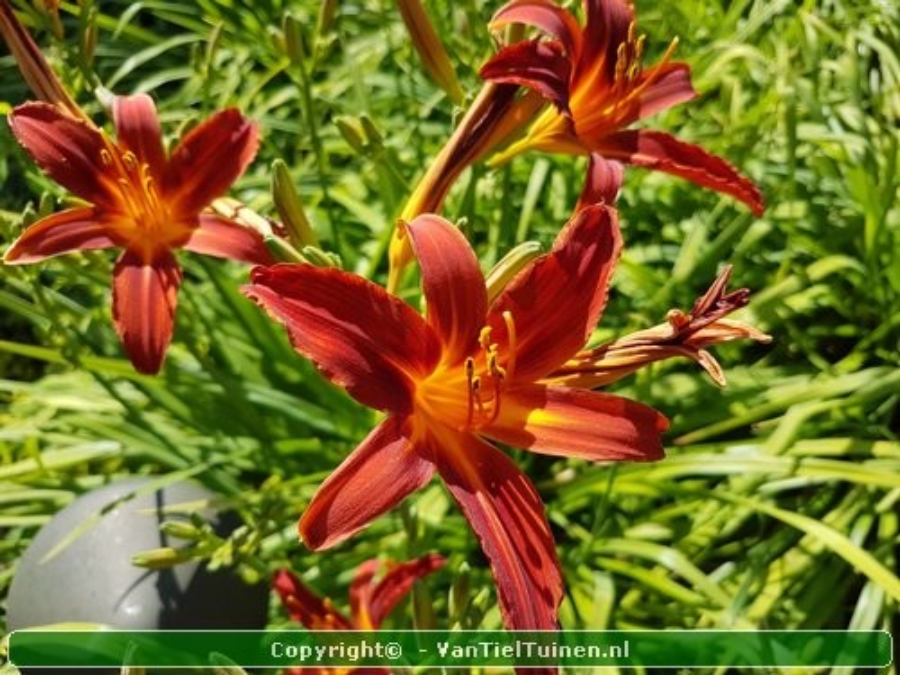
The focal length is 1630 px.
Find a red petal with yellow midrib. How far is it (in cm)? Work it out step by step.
Location: (504, 528)
Endpoints: (449, 429), (553, 629)
Size in the image = √((553 − 449)² + (629 − 429)²) = 225 px
Physical size ≈ 5.9 cm
Depth = focal length × physical size / size in the image = 1630 × 5.9 / 225 = 42.7 cm
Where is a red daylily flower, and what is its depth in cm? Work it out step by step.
Location: (465, 389)
Endpoints: (339, 270), (555, 627)
Size in the image = √((555 − 339)² + (627 − 270)²) = 417 px
Physical size ≈ 11.0 cm
Depth = focal length × physical size / size in the image = 1630 × 11.0 / 417 = 43.0 cm
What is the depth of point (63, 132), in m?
0.51
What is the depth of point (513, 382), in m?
0.45
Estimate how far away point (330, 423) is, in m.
0.65
